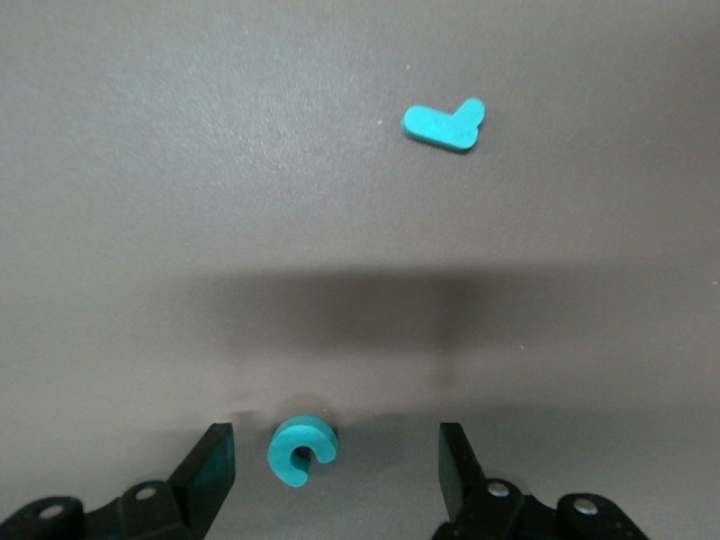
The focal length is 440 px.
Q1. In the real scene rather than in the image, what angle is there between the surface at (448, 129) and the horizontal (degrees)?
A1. 1

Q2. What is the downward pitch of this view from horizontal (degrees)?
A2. 81

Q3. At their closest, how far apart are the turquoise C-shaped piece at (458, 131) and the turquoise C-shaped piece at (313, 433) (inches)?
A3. 4.2

